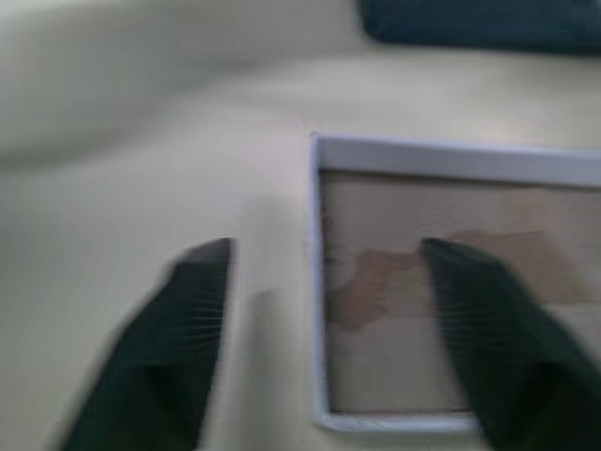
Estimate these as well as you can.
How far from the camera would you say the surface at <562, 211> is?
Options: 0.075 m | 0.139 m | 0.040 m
0.139 m
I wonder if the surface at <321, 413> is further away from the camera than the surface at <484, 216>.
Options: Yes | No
No
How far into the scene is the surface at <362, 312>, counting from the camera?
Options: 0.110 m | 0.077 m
0.110 m
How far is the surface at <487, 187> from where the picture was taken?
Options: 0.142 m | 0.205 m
0.142 m
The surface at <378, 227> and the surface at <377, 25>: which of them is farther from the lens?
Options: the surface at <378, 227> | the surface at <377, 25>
the surface at <377, 25>
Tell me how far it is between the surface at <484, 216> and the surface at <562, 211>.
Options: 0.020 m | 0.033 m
0.033 m
